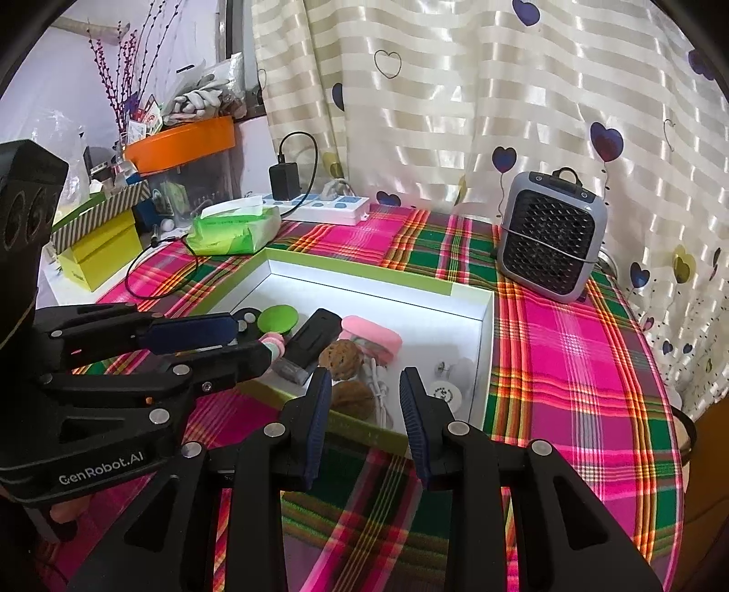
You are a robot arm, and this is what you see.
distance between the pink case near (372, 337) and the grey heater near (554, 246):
0.214 metres.
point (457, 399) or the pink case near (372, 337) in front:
Point (457, 399).
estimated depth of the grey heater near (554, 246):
0.240 metres.
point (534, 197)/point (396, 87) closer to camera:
Point (534, 197).
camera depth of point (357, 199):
0.455 metres.
